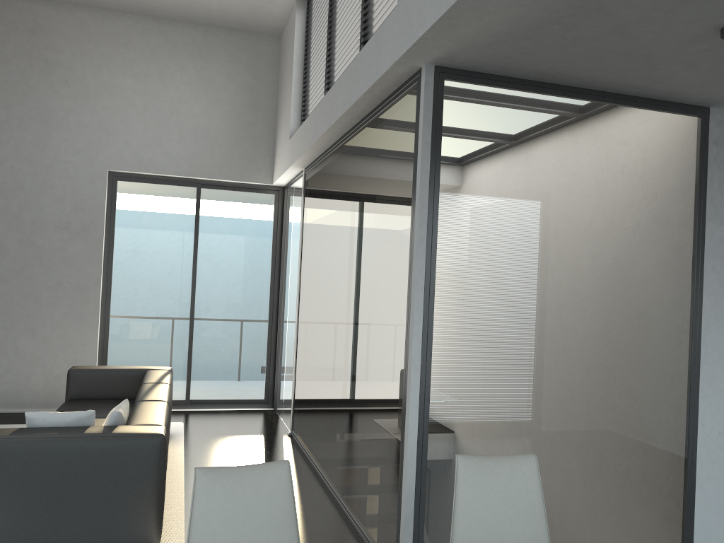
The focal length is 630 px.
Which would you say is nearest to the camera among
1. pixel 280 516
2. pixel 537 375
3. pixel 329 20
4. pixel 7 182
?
pixel 280 516

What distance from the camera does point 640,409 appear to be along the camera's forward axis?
356 cm

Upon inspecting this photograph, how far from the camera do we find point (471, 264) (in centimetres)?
327

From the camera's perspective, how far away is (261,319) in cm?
761

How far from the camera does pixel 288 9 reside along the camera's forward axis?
22.4 feet

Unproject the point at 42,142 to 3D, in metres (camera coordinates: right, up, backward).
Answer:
(-3.48, 1.41, -6.84)

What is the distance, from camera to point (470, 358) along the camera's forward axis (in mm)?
3268

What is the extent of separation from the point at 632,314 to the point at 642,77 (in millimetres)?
1288

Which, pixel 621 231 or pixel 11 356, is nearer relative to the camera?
pixel 621 231

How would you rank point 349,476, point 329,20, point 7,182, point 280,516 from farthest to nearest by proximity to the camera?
point 7,182 > point 329,20 > point 349,476 > point 280,516

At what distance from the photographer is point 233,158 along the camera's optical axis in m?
7.41

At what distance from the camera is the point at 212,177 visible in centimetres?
734

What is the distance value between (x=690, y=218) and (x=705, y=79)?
817 mm

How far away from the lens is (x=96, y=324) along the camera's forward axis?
22.9 ft

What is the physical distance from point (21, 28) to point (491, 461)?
22.9 feet

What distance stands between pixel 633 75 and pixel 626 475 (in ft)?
7.15

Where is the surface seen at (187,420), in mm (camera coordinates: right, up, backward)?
(-1887, -1605, -6760)

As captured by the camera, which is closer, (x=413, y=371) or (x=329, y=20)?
(x=413, y=371)

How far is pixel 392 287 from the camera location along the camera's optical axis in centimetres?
354

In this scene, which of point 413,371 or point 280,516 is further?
point 413,371

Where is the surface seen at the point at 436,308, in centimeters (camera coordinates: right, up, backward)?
(38, -19, -322)

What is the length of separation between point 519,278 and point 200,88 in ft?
17.3

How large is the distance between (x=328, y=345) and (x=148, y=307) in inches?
124
